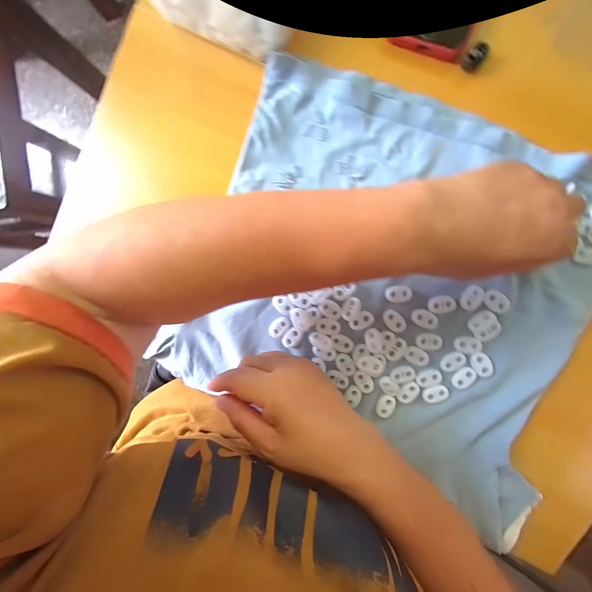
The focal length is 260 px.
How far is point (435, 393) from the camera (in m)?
0.234
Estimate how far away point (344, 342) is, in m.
0.239
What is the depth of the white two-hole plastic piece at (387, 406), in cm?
24.2
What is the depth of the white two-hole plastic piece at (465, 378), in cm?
23.1
